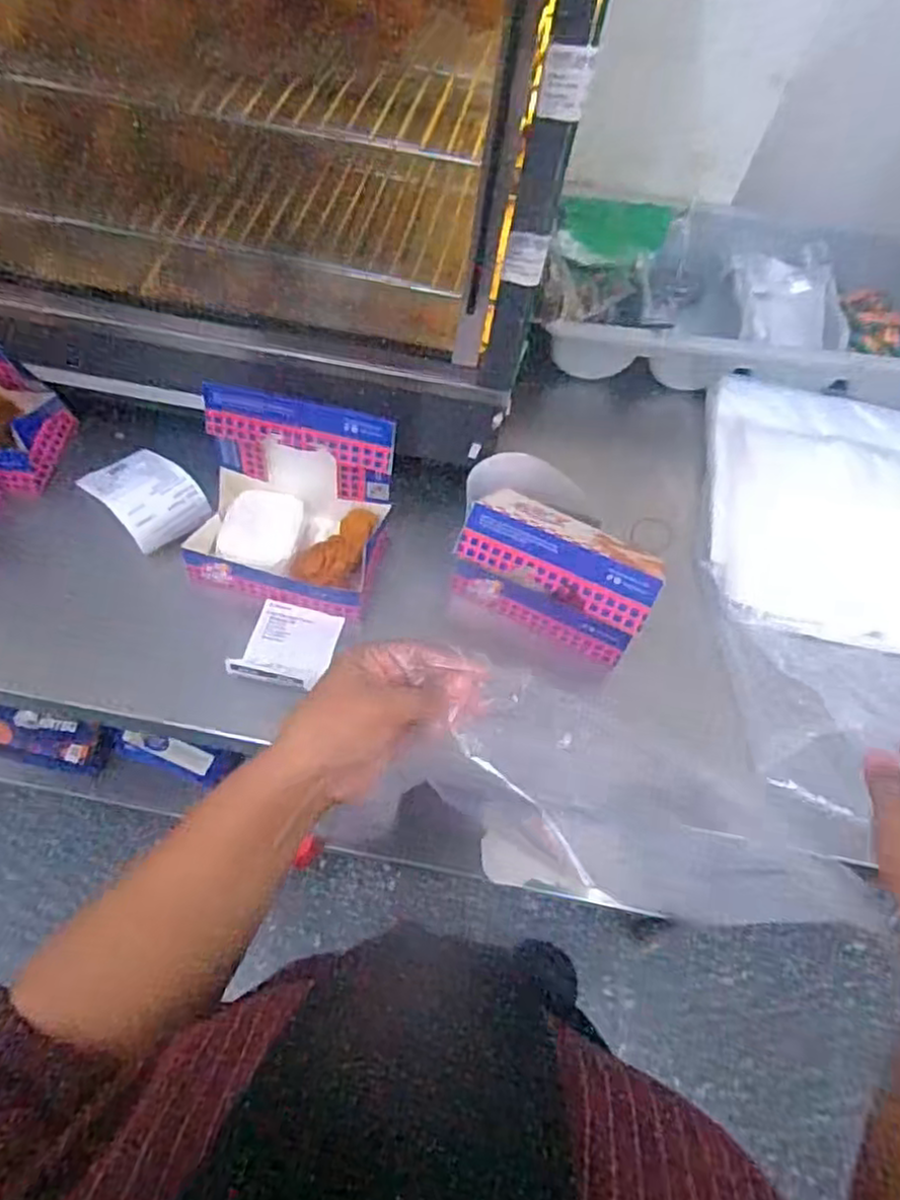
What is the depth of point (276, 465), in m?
0.62
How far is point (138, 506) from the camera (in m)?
0.72
